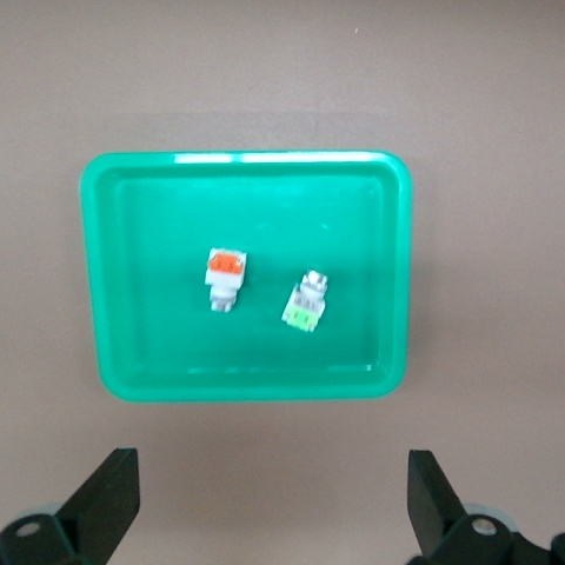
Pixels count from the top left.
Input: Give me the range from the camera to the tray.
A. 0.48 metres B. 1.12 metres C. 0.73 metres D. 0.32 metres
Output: A
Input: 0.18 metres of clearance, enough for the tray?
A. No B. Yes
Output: A
